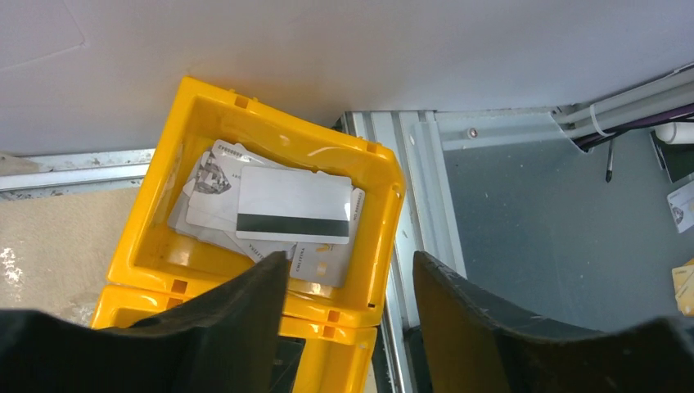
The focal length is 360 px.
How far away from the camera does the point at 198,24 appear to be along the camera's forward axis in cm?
15.0

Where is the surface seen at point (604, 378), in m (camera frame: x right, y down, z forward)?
(0.030, 0.021, 0.042)

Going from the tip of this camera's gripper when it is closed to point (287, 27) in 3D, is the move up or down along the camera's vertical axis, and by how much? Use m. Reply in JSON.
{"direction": "up", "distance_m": 0.107}

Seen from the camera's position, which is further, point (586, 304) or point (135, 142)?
point (586, 304)

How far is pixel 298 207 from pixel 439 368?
18.8 cm

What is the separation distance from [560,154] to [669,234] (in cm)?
22.0

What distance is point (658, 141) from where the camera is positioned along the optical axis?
0.488 meters

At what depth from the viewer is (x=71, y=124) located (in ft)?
0.743

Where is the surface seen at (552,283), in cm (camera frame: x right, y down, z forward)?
(21.6, 8.9, 38.2)

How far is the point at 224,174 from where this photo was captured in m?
0.259

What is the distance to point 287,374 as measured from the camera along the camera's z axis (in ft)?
0.836

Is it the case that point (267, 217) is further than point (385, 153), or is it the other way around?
point (267, 217)

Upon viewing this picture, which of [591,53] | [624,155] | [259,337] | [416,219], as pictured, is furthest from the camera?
[624,155]

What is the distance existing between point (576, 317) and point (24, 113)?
507 millimetres

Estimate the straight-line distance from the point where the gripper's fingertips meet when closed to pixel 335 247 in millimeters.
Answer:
139

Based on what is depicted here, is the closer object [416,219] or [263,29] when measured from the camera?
[263,29]

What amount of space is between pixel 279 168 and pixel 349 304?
0.117 m

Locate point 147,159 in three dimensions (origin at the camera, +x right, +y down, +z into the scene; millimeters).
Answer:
(-163, -33, 280)

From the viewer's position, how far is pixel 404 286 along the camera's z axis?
0.319 metres

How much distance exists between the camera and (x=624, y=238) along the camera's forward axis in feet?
1.434

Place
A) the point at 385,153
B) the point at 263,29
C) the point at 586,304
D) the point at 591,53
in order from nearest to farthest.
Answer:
the point at 263,29, the point at 385,153, the point at 591,53, the point at 586,304

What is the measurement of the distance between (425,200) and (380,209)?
0.076m

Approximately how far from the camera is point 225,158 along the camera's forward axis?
26.0cm

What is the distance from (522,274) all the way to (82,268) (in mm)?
383

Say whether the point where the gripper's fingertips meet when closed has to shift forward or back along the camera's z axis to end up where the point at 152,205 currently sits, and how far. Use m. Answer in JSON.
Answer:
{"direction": "forward", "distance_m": 0.041}

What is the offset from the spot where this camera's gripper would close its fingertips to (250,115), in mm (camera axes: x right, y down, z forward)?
(-61, -78, 67)

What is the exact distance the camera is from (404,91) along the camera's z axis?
0.284 metres
